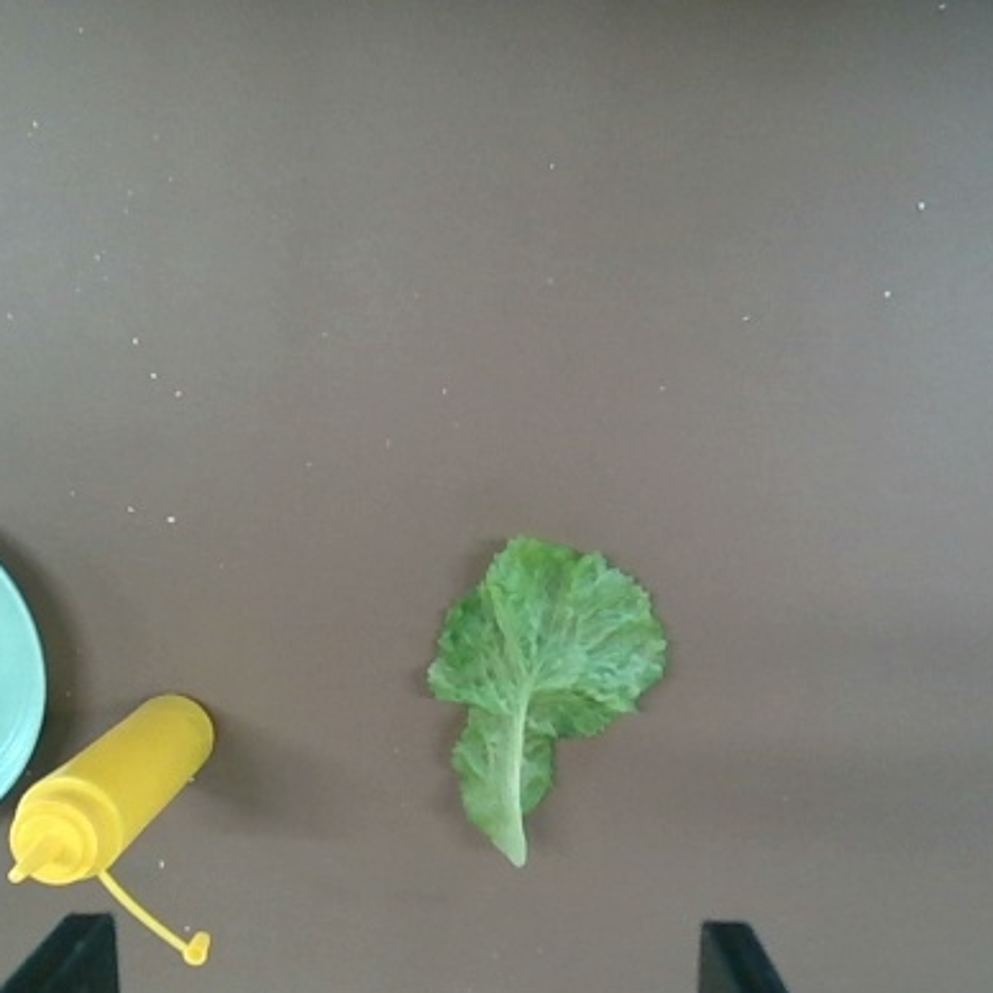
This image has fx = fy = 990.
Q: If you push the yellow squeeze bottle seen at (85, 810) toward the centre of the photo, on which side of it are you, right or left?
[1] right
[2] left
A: 2
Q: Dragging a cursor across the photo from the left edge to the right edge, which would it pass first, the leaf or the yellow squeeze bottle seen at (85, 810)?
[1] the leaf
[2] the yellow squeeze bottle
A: 2
